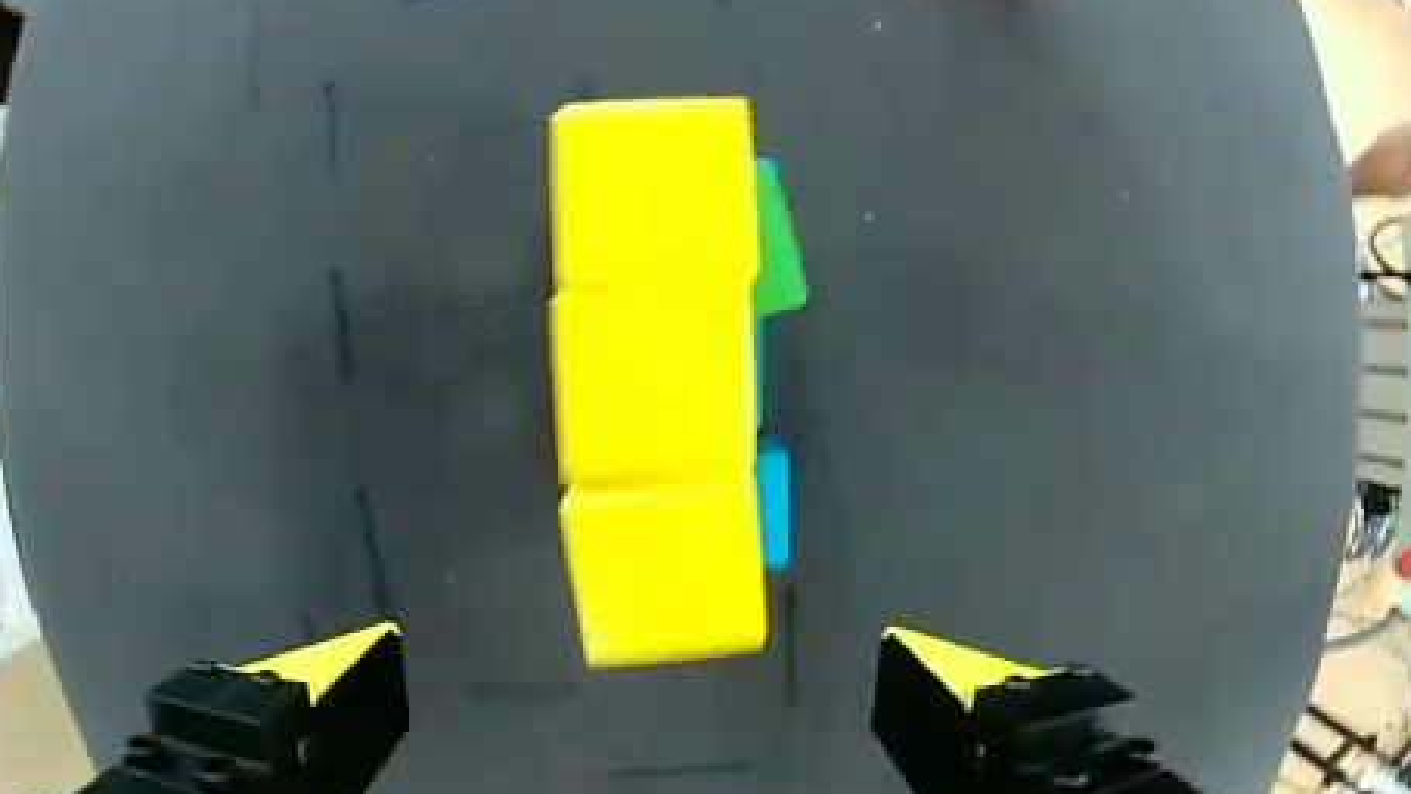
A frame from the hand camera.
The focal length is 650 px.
> For my lab report, what is the width of the small yellow cube at [652, 367]?
roughly 30 millimeters
> In this picture, how far from the camera is the small yellow cube at [652, 367]?
roughly 99 millimeters
